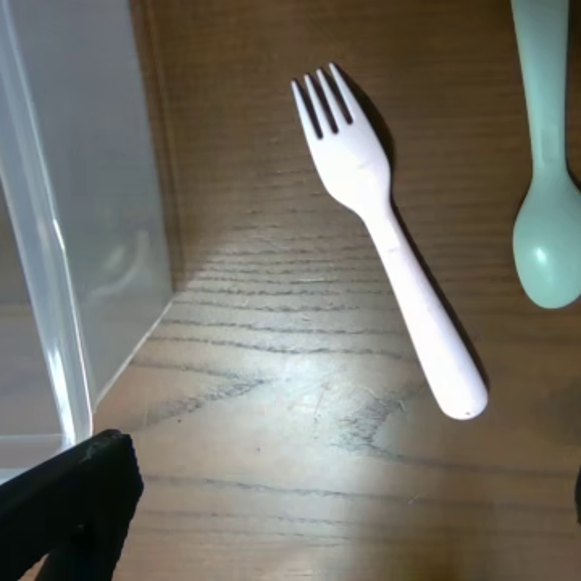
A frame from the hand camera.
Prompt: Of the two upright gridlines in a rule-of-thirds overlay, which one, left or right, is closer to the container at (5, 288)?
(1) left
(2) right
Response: (1)

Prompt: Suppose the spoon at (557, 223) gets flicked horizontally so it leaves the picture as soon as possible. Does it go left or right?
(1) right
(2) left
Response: (1)

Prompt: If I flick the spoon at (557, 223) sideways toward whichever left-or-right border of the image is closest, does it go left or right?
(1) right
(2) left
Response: (1)

